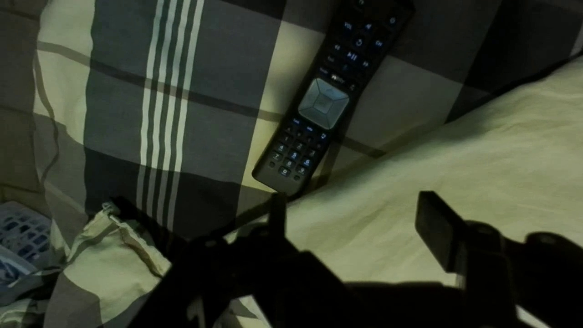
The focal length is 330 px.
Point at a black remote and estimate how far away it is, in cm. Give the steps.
Location: (369, 21)
Edge pixels: (307, 75), (355, 105)
Size in pixels = √((355 − 307)² + (105 − 75)²) = 57 px
Physical size ≈ 4.5 cm
Distance from the camera = focal length × physical size ÷ size in pixels = 330 × 4.5 ÷ 57 = 26.1 cm
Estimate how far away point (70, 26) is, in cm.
29.4
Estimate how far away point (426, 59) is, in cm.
26.0
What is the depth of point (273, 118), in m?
0.29
